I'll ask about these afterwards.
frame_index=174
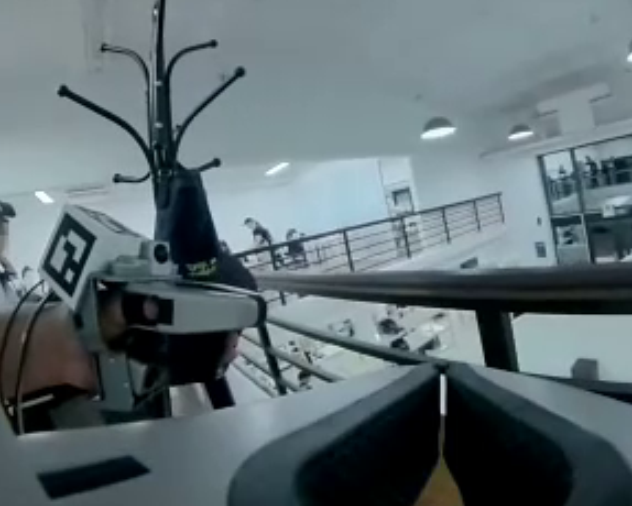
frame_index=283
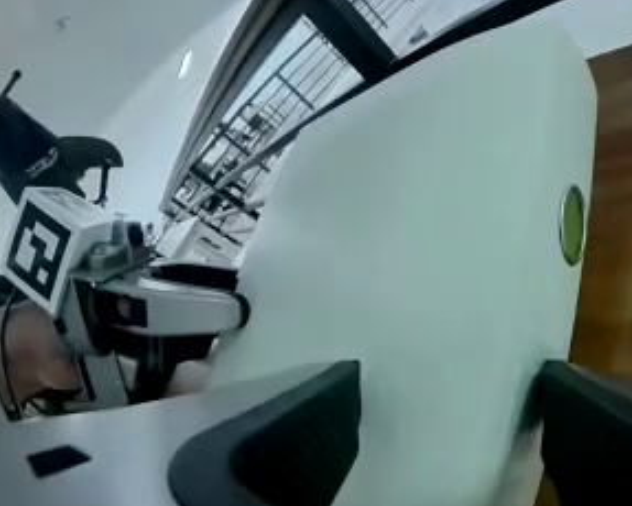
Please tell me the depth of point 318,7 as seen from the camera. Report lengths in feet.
1.4
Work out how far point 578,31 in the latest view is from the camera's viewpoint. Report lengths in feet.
3.5
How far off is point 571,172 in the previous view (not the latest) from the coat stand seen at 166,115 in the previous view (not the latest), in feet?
24.6
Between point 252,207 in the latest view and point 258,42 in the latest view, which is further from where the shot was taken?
point 252,207 in the latest view
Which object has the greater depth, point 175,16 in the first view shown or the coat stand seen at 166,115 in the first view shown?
point 175,16 in the first view shown
